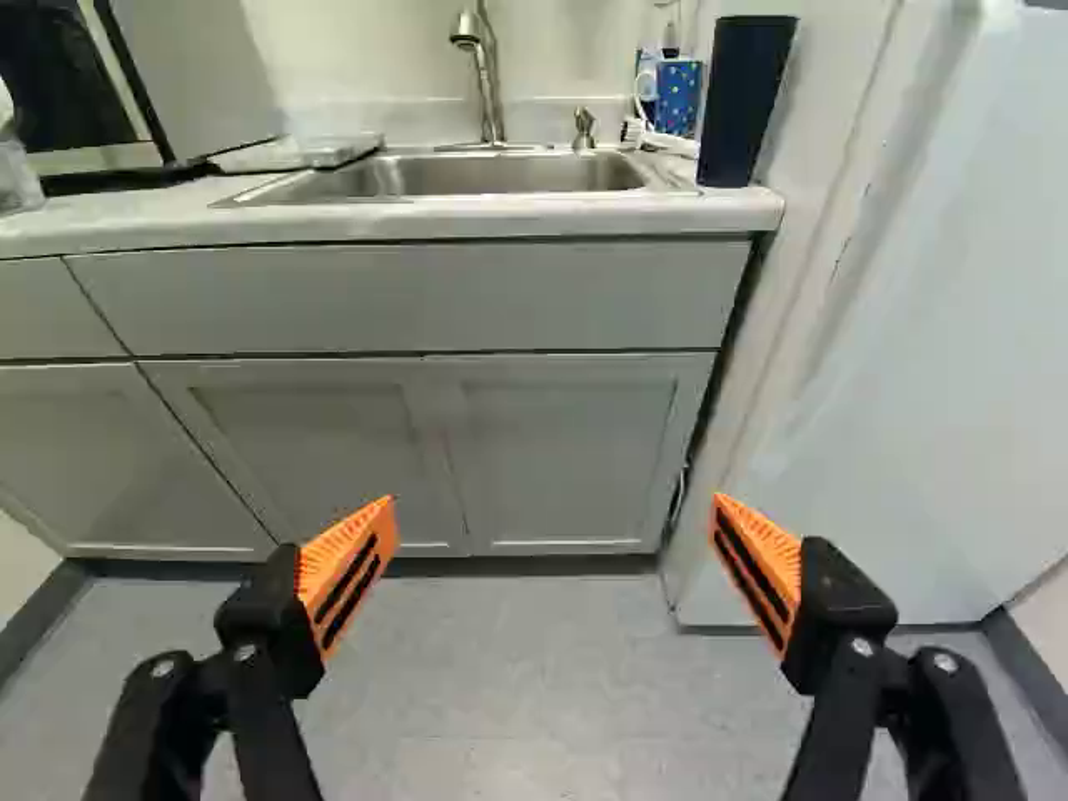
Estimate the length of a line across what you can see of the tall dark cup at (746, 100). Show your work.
Real size: about 7.8 cm
Opposite edges: (707, 95), (773, 105)
Size in pixels = sqrt((773 - 707)^2 + (105 - 95)^2) = 67 px
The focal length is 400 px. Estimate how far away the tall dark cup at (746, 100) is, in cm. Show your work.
Distance = focal length * real size / size in pixels = 400 * 7.8 / 67 = 46.6 cm
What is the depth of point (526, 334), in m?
0.59
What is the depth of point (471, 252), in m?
0.51
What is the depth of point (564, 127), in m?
0.89
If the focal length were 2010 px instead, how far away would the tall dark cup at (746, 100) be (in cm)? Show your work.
Distance = focal length * real size / size in pixels = 2010 * 7.8 / 67 = 234.0 cm
